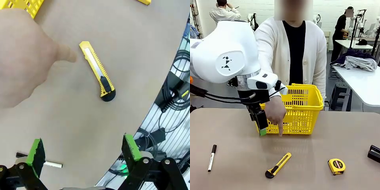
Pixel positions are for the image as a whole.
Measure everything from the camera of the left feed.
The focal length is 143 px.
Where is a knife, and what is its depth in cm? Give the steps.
Location: (97, 71)
Edges: (86, 41), (110, 100)
Size in the image = √((110 - 86)² + (100 - 41)²) = 64 px
Real size ≈ 14.4 cm
Distance = focal length × real size / size in the image = 143 × 14.4 / 64 = 32.2 cm
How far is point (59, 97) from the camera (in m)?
0.331
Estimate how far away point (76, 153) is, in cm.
36.9
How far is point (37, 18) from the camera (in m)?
0.287
